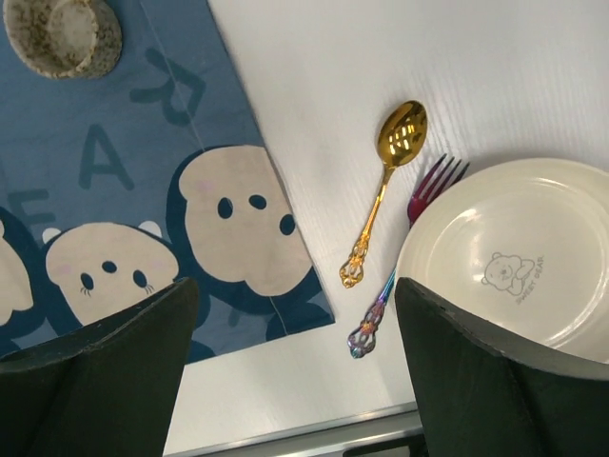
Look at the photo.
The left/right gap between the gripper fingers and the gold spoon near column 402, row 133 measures 3.1 inches right.
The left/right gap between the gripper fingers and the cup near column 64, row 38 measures 7.5 inches left.
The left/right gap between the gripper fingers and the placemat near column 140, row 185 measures 5.6 inches left.
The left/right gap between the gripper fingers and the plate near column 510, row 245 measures 6.9 inches right.
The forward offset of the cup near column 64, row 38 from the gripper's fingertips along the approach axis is 9.2 inches.
